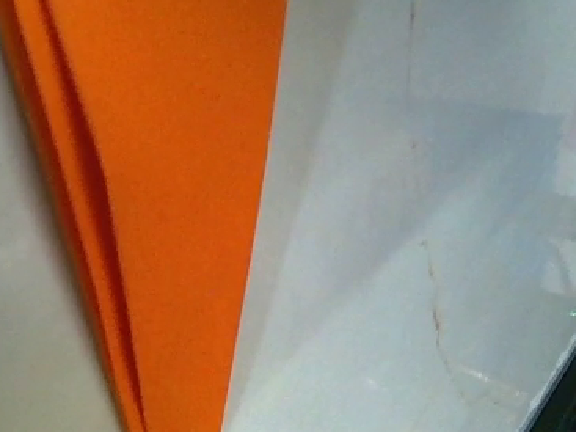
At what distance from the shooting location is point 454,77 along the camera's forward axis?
0.409 ft

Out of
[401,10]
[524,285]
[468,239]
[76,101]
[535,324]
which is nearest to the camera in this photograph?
[76,101]

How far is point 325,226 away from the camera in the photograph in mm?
100

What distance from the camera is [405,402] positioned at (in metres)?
0.15

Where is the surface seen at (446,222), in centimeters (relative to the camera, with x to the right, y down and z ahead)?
(3.4, 0.2, 14.0)

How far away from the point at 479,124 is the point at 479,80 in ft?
0.03

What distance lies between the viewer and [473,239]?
0.516 ft

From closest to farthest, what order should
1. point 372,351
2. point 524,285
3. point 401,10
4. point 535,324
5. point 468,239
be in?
point 401,10, point 372,351, point 468,239, point 524,285, point 535,324

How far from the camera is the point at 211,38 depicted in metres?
0.07

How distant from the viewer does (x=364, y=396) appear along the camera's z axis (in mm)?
130

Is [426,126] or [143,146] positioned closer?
[143,146]

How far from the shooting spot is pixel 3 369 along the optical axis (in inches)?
2.26

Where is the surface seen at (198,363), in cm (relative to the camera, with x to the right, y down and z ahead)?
(-1.2, 1.9, 7.9)

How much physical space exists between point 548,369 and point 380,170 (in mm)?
213

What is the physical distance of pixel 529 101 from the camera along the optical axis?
16.3 centimetres

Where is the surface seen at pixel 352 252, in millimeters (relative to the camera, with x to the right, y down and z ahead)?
(11, 6, 110)

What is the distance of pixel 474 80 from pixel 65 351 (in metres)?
0.10

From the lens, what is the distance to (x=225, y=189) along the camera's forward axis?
0.07m

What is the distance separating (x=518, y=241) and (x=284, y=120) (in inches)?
4.88

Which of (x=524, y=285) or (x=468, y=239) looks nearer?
(x=468, y=239)

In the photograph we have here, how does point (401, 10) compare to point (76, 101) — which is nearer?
point (76, 101)
